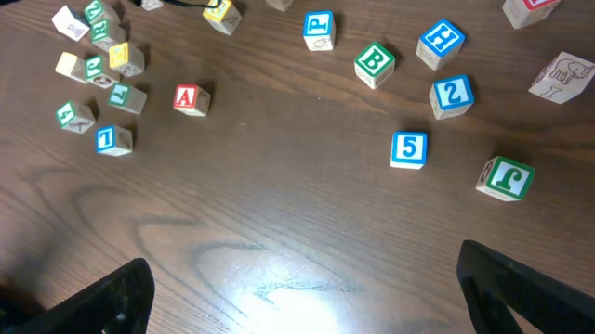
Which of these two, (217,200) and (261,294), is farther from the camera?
(217,200)

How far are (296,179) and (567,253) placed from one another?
25.3 cm

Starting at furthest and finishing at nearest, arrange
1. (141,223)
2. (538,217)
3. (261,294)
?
1. (141,223)
2. (261,294)
3. (538,217)

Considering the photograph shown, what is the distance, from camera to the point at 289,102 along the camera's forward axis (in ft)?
1.15

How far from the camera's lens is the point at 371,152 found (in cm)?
31.7

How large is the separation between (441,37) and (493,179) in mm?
141

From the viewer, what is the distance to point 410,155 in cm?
27.7

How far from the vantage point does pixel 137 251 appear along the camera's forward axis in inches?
14.86

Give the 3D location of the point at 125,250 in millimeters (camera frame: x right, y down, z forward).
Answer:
(-215, 109, 383)

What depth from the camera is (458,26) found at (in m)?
0.31

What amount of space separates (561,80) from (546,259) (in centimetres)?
15.5

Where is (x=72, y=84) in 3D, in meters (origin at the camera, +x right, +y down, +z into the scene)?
(-0.338, -0.122, 0.456)

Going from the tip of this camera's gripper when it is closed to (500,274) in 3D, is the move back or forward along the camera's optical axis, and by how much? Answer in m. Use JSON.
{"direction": "back", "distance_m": 0.020}

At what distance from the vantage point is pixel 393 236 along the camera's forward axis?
29.8 centimetres

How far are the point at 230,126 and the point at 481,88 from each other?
27.5 cm

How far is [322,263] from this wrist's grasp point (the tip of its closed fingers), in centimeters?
23.0

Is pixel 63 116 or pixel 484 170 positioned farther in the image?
pixel 63 116

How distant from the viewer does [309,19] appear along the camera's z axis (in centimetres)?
32.7

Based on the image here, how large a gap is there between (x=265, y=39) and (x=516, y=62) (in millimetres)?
272

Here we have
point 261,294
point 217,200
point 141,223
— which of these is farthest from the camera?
point 141,223

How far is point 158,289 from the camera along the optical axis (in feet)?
1.18

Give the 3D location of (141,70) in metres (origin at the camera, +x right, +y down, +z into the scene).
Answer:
(-0.212, -0.131, 0.416)

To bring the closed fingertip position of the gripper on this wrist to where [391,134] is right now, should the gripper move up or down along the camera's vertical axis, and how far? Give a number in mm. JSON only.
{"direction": "up", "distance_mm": 67}

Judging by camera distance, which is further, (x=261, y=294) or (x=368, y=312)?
(x=261, y=294)

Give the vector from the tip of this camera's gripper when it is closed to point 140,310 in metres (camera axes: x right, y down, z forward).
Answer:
(-0.045, 0.008, -0.006)

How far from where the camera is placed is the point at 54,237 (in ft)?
1.37

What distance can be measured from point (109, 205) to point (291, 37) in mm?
323
